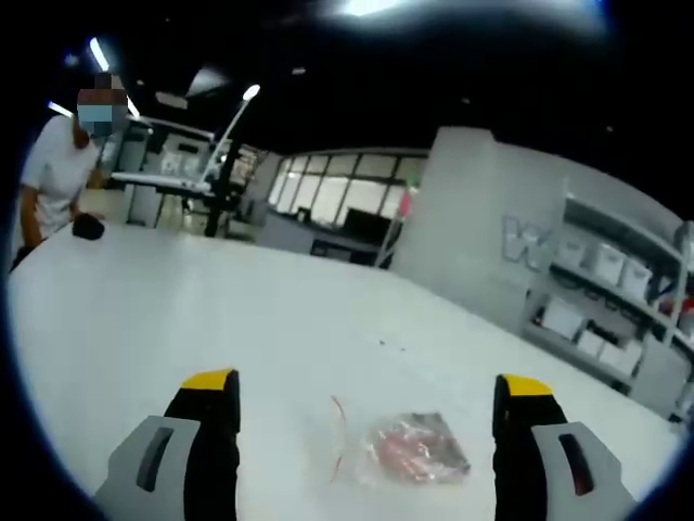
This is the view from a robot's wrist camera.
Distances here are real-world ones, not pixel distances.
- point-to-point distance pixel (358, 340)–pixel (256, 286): 20 cm.
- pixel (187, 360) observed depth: 15 cm.
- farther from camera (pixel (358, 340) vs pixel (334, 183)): Pixel (334, 183).
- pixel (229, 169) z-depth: 56 cm.
